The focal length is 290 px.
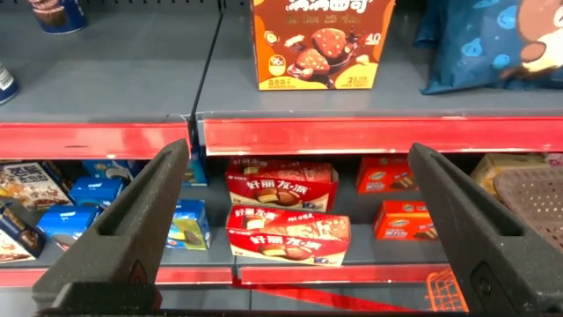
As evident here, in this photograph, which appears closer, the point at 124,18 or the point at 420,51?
the point at 420,51

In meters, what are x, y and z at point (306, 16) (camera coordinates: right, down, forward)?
(0.025, -0.138, 0.278)

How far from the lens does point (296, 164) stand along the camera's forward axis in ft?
2.100

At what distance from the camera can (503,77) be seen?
0.311 meters

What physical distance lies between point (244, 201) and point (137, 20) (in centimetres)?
43.3

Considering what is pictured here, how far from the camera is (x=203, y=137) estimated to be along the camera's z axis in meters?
0.317

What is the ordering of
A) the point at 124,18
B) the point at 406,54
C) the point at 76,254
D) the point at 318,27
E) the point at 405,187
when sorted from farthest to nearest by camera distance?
the point at 405,187 → the point at 124,18 → the point at 406,54 → the point at 318,27 → the point at 76,254

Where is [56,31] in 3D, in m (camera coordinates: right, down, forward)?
(-0.360, -0.204, 0.457)

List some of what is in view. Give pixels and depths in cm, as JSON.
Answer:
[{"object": "woven basket", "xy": [532, 188], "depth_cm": 32.2}]

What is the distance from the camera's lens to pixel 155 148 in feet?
1.055

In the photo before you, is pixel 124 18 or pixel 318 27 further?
pixel 124 18

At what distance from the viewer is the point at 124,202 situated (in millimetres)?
83

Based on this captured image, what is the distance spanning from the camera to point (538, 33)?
0.912 feet

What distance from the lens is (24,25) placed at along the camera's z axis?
0.483 metres

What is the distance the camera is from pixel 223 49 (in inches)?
16.45

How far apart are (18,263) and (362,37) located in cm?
81.5

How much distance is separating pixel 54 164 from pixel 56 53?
34.4cm

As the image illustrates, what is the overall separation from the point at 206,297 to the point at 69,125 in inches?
30.45
